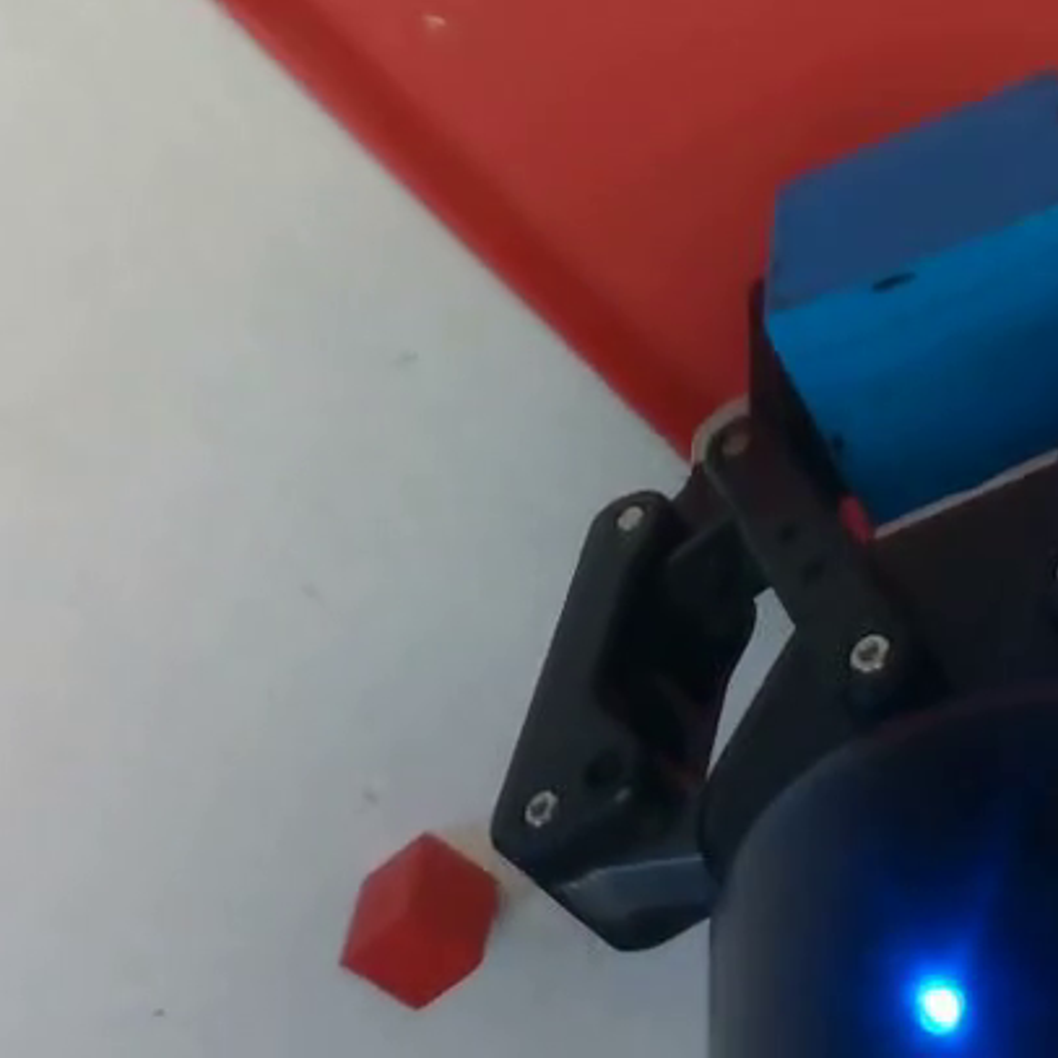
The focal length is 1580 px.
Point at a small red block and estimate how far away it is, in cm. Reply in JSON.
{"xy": [419, 918], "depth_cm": 42.4}
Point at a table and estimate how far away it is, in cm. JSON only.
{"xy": [188, 539], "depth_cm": 39.8}
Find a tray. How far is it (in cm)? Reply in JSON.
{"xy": [578, 45], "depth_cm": 32.9}
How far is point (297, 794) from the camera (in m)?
0.441
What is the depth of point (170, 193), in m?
0.351
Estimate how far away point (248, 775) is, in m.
0.438
